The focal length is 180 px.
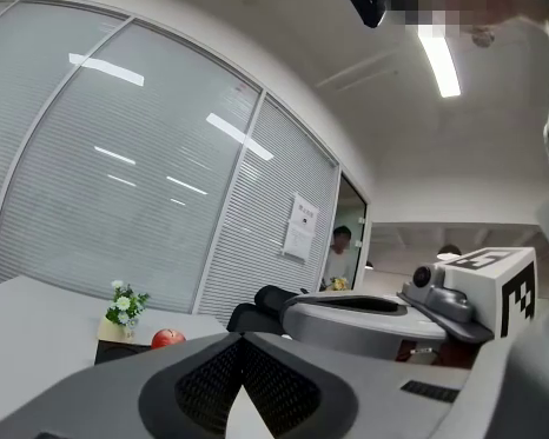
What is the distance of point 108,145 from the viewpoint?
2.004ft

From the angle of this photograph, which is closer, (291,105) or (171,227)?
(171,227)

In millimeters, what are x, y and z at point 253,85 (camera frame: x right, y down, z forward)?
(-123, -1059, 1243)

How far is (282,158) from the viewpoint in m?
1.39

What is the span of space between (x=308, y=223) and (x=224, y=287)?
87.8 centimetres

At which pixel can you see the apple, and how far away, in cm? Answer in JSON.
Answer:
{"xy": [167, 338], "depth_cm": 28.1}

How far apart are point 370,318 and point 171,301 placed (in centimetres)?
97.8

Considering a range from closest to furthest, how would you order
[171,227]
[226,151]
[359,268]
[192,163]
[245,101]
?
1. [171,227]
2. [192,163]
3. [226,151]
4. [245,101]
5. [359,268]

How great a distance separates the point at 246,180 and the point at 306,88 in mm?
1380

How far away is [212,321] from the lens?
80.7cm

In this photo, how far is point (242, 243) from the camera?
1093 mm

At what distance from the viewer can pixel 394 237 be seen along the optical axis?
4277 millimetres

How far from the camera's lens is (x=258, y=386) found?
70 mm

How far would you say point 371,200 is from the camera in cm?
251.8

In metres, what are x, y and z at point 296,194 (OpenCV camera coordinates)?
(0.177, -0.201, 1.459)

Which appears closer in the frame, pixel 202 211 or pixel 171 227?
pixel 171 227

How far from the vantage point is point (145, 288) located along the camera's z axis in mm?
689

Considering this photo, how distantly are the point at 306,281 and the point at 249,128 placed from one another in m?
1.30
